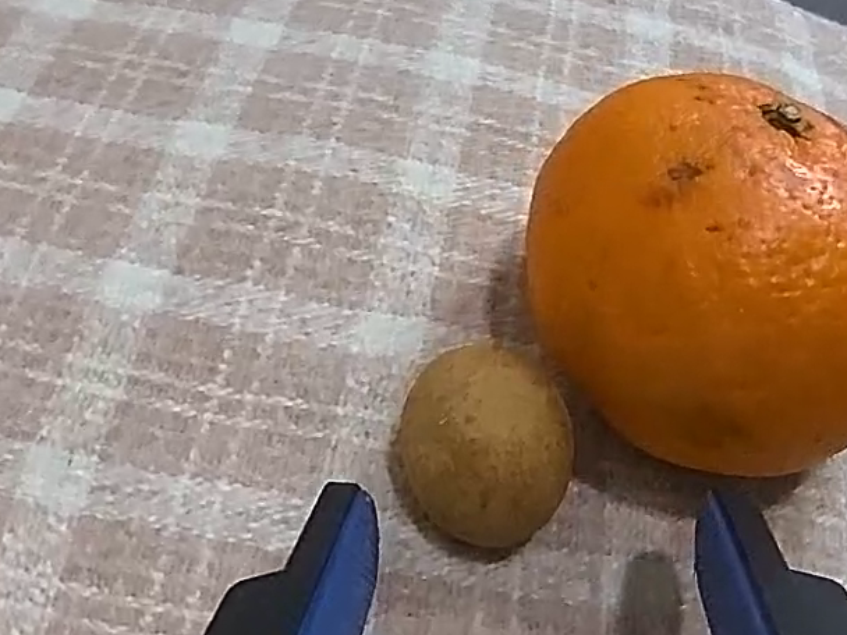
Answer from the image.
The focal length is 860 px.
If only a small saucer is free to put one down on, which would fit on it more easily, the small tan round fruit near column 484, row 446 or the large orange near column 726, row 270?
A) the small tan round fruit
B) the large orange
A)
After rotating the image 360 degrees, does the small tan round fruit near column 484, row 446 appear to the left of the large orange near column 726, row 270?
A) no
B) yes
B)
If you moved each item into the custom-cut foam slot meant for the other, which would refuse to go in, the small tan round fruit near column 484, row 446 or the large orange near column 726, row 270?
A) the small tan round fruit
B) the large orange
B)
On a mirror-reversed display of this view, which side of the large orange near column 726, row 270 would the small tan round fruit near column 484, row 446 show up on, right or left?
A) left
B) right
B)
